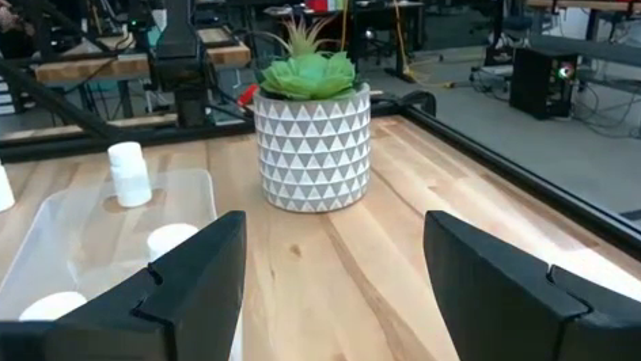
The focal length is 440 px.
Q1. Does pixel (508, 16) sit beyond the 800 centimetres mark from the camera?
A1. No

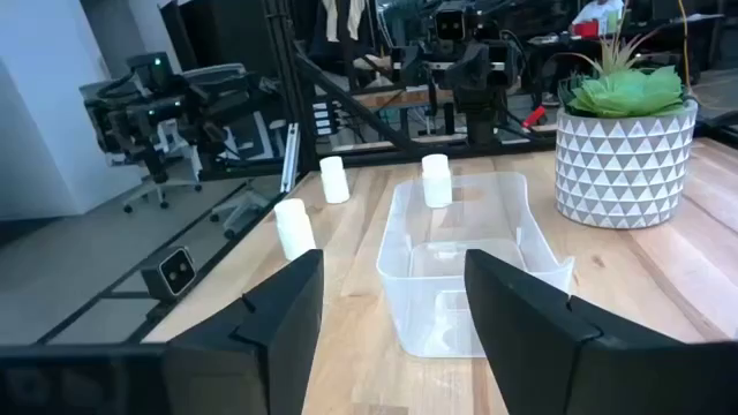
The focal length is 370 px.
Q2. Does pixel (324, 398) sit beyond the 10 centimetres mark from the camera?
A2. Yes

